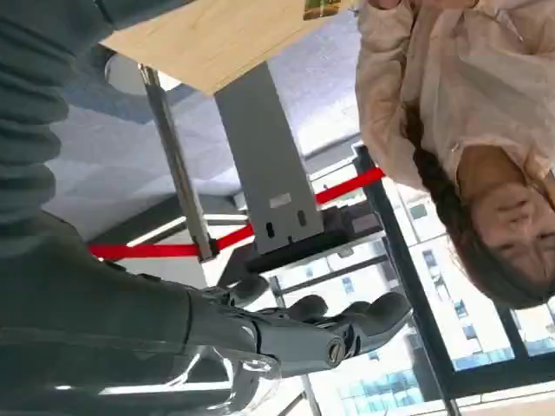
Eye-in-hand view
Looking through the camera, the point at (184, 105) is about 226 cm away.
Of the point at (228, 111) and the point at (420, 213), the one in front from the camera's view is the point at (228, 111).
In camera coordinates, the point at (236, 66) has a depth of 61 cm.
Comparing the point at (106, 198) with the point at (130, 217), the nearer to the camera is the point at (106, 198).
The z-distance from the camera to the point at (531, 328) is 319 cm.
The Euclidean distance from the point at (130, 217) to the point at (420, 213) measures 285 cm.
